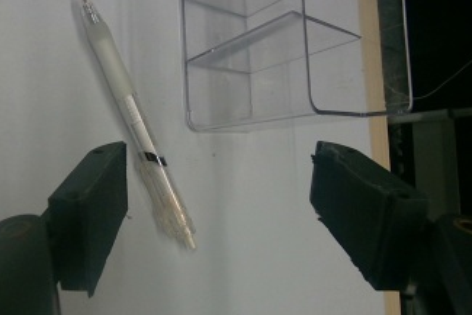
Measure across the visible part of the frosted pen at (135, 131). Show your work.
Actual size: about 14.2 cm
Edge pixels: (80, 2), (183, 244)
Apparent size = sqrt((183 - 80)^2 + (244 - 2)^2) = 263 px
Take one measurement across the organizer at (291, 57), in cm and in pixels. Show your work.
Actual size: about 11.7 cm
Edge pixels: (183, 52), (405, 43)
Apparent size = sqrt((405 - 183)^2 + (52 - 43)^2) = 222 px
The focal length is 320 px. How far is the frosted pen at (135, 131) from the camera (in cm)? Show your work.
Distance from the camera = focal length * actual size / apparent size = 320 * 14.2 / 263 = 17.3 cm
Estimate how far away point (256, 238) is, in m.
0.223
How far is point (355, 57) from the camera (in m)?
0.165
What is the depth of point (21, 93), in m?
0.142
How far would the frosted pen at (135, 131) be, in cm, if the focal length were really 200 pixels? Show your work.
Distance from the camera = focal length * actual size / apparent size = 200 * 14.2 / 263 = 10.8 cm
